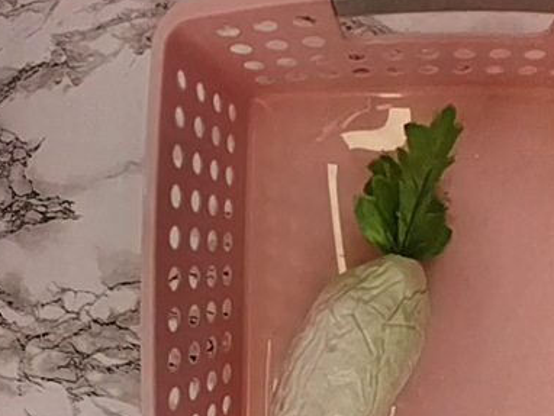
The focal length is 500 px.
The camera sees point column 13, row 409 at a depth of 0.276 m.
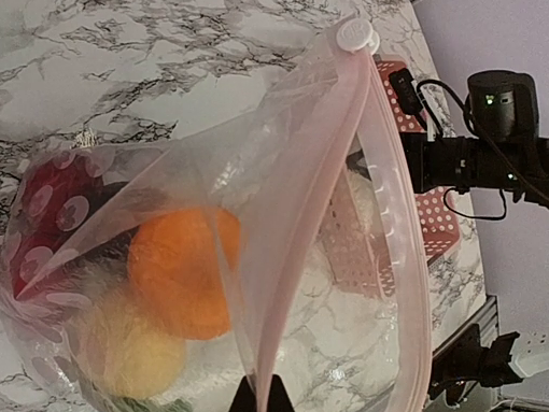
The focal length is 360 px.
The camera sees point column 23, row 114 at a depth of 0.285 m.
